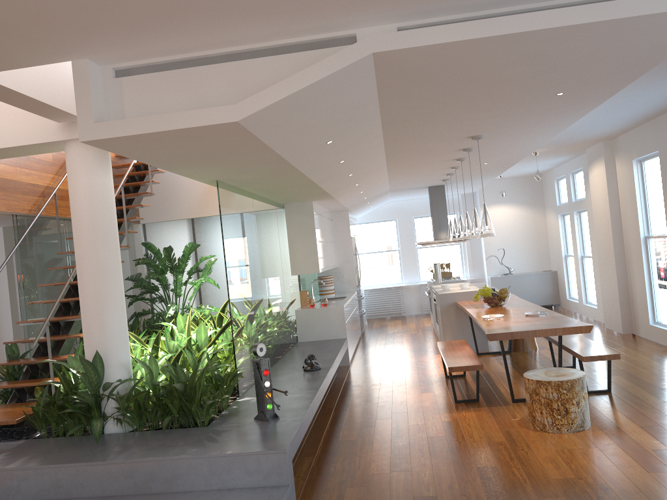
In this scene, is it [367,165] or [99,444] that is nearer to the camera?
[99,444]

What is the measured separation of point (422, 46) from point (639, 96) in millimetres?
3523

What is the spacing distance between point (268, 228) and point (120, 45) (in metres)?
3.91

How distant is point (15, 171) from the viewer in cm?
594

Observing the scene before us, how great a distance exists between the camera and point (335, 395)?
623 cm

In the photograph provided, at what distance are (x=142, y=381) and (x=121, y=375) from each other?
0.30 m

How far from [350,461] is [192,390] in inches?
50.1

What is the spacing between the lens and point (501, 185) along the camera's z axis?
12.0 metres

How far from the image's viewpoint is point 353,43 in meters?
3.12

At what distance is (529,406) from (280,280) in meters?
3.54

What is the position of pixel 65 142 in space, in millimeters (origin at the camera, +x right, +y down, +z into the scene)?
(-2025, -810, 4364)

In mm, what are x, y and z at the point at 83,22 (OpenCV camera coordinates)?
(-1152, -1050, 2664)

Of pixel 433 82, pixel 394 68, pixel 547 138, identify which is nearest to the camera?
pixel 394 68

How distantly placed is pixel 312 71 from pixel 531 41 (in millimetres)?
1154

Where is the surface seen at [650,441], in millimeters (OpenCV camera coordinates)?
(2212, 1335, 4032)

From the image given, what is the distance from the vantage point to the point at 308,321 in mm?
7874

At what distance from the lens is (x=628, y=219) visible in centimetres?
773

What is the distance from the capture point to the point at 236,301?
520 centimetres

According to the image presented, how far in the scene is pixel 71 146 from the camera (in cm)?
432

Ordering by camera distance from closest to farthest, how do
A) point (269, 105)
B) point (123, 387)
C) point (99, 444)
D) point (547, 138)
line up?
point (269, 105) → point (99, 444) → point (123, 387) → point (547, 138)

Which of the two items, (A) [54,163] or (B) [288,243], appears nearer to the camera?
(A) [54,163]

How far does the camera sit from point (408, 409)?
541cm

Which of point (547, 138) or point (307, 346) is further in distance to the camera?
point (307, 346)
